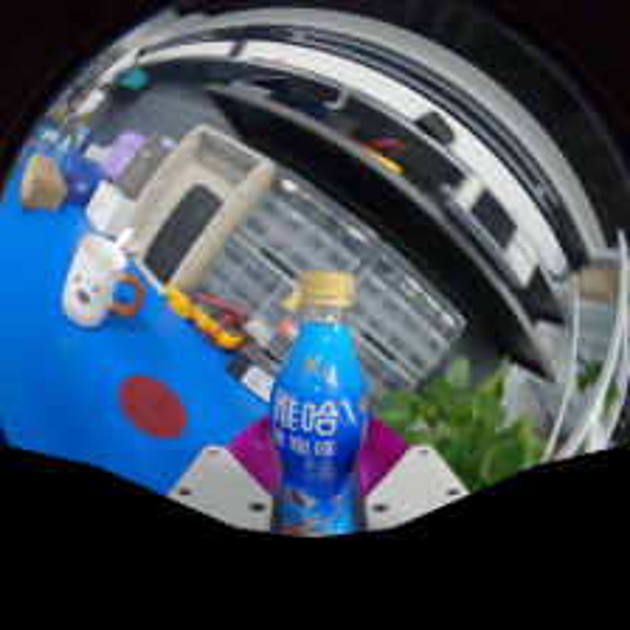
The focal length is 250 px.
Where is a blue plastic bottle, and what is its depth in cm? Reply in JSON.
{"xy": [319, 400], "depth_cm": 9.9}
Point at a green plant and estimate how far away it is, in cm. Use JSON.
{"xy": [457, 403], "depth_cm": 35.9}
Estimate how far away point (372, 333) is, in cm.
53.2
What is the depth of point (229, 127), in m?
0.639
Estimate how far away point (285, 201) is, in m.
0.507
